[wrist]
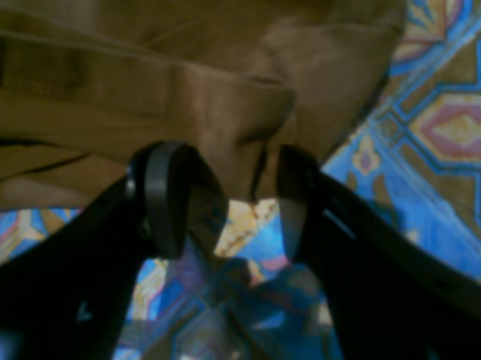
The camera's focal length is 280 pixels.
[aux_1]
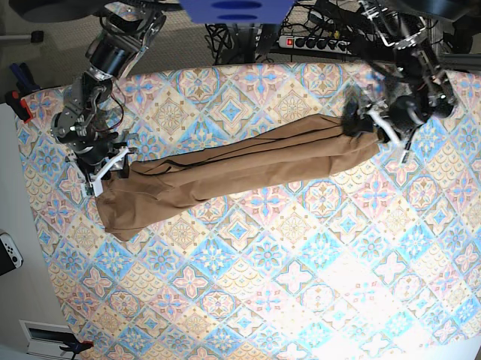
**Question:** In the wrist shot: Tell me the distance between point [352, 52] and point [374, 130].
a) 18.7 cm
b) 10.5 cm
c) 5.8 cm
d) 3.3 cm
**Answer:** d

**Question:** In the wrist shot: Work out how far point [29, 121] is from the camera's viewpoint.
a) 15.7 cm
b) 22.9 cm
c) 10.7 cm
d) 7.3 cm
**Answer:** c

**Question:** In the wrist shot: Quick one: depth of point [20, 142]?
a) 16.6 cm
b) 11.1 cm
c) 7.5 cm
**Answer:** b

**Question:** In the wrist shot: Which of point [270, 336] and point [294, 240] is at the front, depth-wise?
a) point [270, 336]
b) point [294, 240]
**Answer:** b

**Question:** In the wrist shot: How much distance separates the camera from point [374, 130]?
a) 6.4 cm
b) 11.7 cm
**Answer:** b

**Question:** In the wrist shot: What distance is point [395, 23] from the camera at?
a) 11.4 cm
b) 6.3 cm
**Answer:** a

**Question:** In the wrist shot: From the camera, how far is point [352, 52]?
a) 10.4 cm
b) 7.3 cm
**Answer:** a

